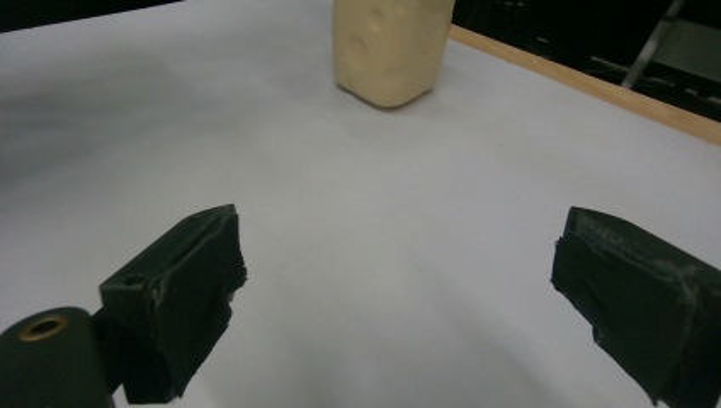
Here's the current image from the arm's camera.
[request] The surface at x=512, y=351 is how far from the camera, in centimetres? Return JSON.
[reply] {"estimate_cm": 18.6}
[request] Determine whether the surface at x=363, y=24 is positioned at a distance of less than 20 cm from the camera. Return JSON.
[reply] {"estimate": false}
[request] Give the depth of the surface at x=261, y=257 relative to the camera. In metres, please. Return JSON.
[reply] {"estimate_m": 0.219}
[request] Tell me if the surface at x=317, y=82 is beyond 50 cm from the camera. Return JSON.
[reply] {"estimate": false}
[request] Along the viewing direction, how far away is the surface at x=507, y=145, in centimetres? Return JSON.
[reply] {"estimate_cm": 30.9}
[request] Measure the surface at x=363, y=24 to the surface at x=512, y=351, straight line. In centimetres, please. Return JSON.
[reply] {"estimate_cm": 25.2}
